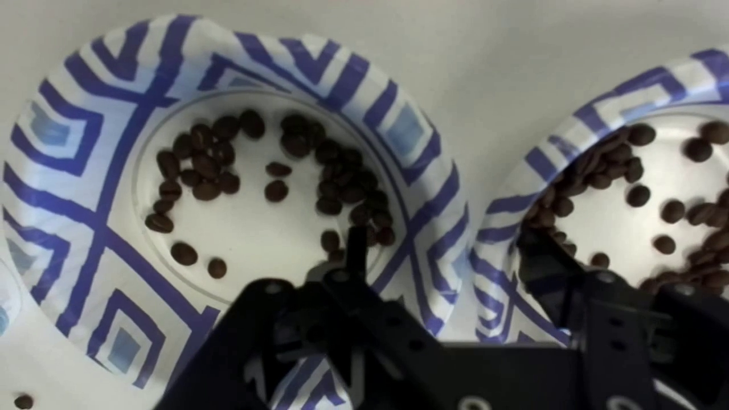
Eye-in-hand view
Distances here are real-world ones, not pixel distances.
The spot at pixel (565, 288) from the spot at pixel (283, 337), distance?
95 millimetres
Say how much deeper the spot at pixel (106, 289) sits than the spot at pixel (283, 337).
58 millimetres
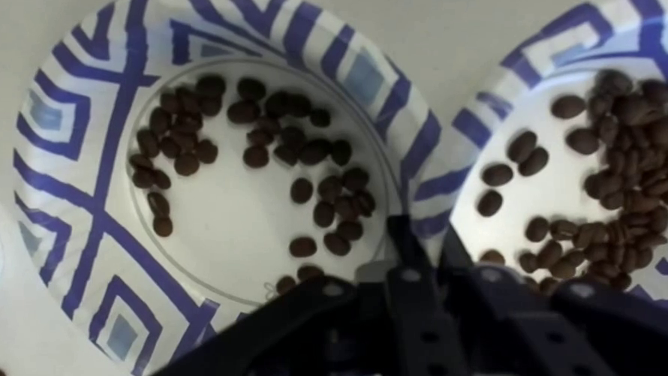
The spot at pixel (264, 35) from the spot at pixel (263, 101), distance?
41 millimetres
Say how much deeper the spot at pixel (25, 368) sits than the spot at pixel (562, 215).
56 millimetres
